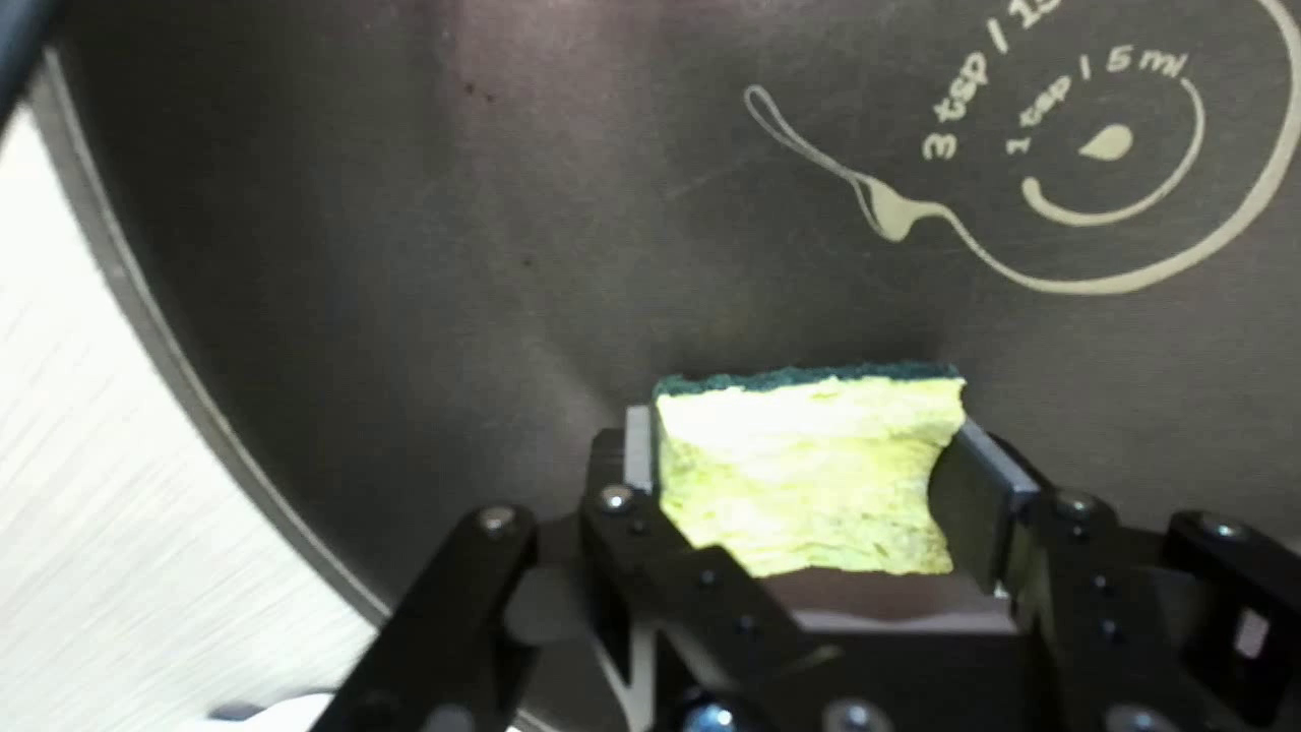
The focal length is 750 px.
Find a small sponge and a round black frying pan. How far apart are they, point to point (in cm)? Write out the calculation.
Small sponge: at (801, 448), depth ≈ 15.2 cm
Round black frying pan: at (458, 211), depth ≈ 16.0 cm
Offset in the image plane ≈ 8.7 cm
Depth offset = 16.0 − 15.2 = 0.8 cm
Distance = √(offset in the image plane² + depth offset²) = √(8.7² + 0.8²) = 8.7 cm
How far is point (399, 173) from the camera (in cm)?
15.6
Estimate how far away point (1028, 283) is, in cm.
14.8
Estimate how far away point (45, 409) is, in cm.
22.3
